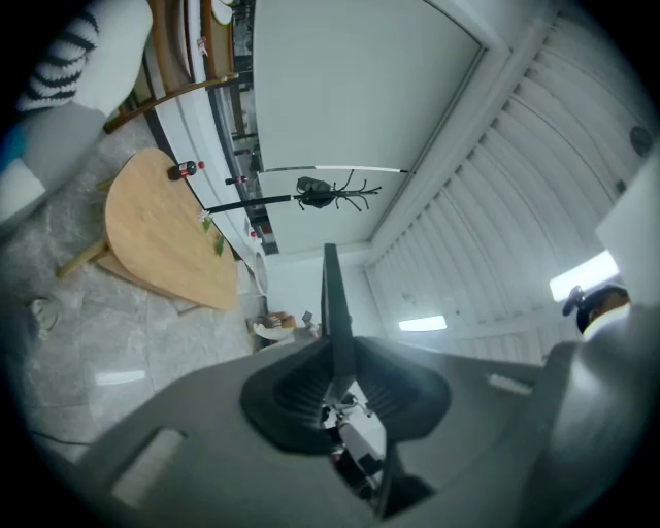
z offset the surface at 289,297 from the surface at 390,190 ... 1.39 m.
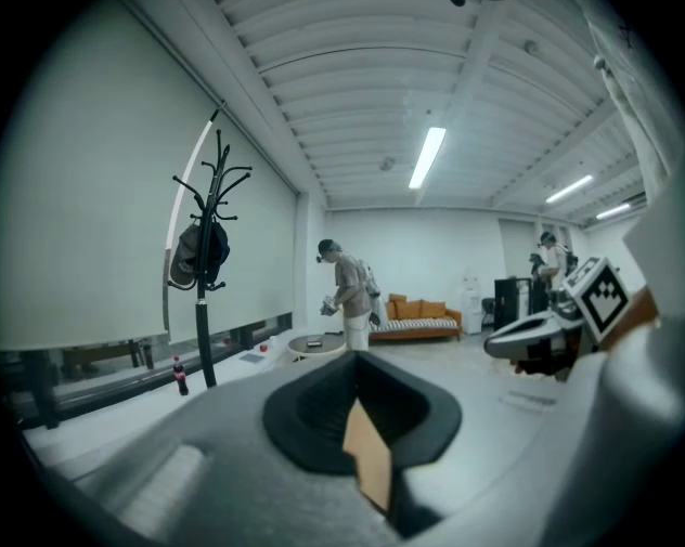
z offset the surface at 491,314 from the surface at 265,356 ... 1.27 m.
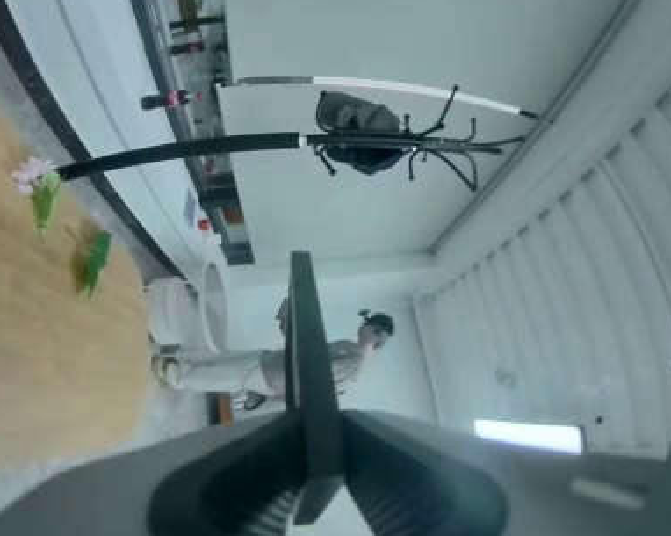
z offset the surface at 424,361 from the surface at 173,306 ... 1.90 m.
